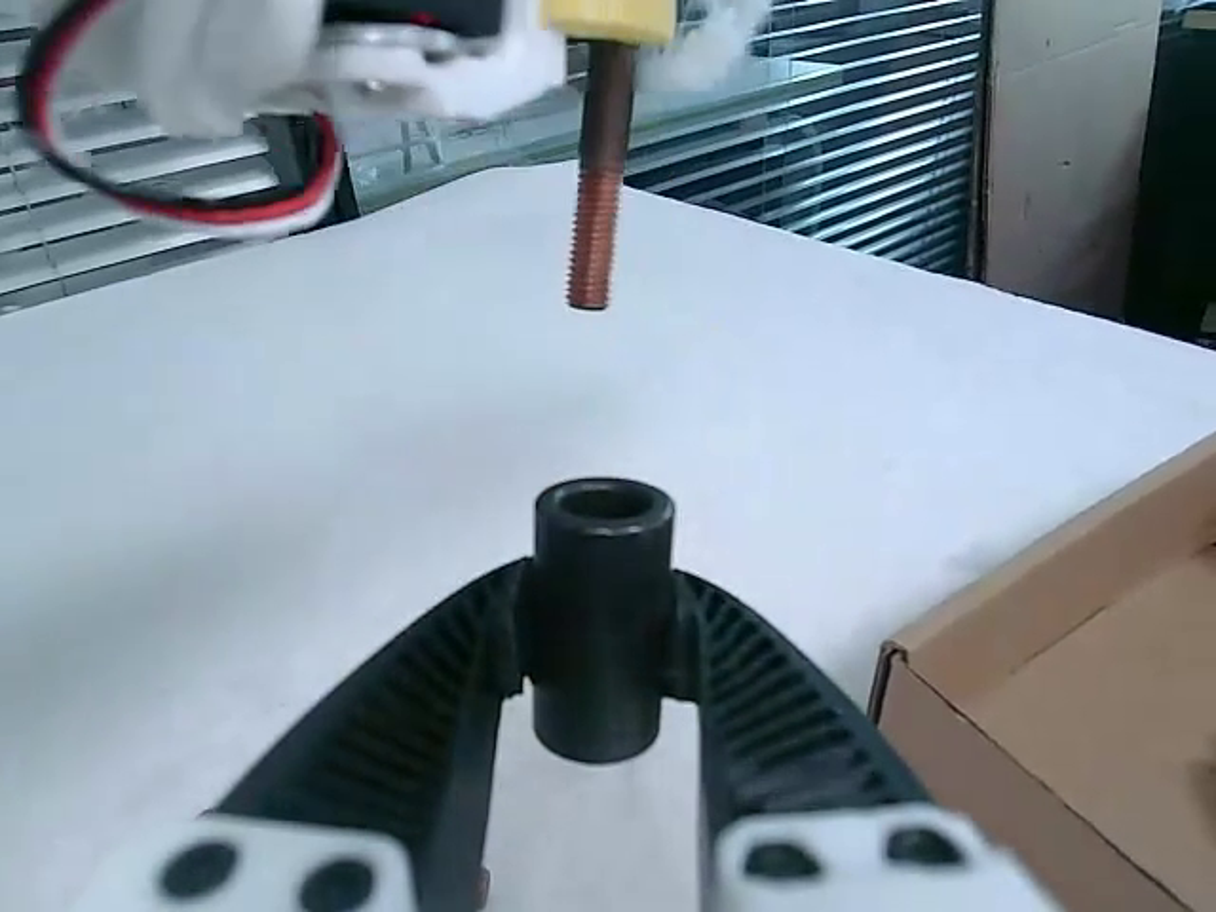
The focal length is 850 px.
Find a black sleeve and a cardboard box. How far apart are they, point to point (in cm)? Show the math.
Black sleeve: at (603, 540), depth: about 11.5 cm
Cardboard box: at (1101, 722), depth: about 22.4 cm
Offset in the image plane: about 14.0 cm
Depth offset = 22.4 - 11.5 = 10.9 cm
Distance = sqrt(offset in the image plane^2 + depth offset^2) = sqrt(14.0^2 + 10.9^2) = 17.7 cm
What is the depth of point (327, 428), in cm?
35.2
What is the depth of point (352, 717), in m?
0.10
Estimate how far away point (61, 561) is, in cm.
28.8
